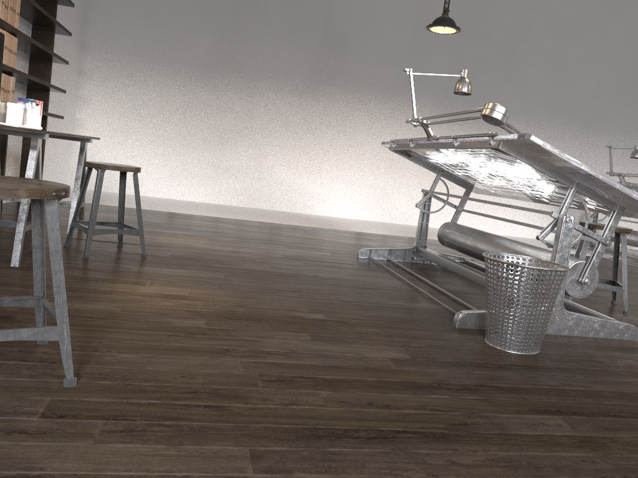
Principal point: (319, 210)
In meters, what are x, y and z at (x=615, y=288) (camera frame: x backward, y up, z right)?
(-3.41, -0.48, 1.83)

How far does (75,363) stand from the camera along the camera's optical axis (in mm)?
1609

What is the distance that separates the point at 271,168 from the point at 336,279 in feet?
13.9

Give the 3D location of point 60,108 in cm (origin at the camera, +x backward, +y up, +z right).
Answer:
(-614, 113, -288)

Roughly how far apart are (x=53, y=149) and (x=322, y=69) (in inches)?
136

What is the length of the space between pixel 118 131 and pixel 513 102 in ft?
17.8

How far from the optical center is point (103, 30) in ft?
22.3

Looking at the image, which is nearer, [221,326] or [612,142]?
[221,326]

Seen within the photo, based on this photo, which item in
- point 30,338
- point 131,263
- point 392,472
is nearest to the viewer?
point 392,472

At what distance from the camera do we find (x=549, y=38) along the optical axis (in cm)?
794

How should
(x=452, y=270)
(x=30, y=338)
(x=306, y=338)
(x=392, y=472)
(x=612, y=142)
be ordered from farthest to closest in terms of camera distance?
(x=612, y=142), (x=452, y=270), (x=306, y=338), (x=30, y=338), (x=392, y=472)

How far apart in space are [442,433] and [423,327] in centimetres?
104

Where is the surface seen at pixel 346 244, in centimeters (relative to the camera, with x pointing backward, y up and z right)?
(-488, -31, 24)

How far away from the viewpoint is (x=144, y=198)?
6787 mm

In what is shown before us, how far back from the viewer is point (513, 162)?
9.44 ft

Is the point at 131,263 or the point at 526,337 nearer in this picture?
the point at 526,337

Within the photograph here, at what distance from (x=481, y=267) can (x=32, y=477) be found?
3.46m

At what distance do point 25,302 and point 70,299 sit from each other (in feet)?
1.84

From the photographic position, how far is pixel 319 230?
5.71 meters

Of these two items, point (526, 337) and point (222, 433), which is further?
point (526, 337)

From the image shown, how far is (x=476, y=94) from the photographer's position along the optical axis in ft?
25.6

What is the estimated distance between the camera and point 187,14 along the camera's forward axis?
696 cm

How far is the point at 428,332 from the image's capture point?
2.41 m
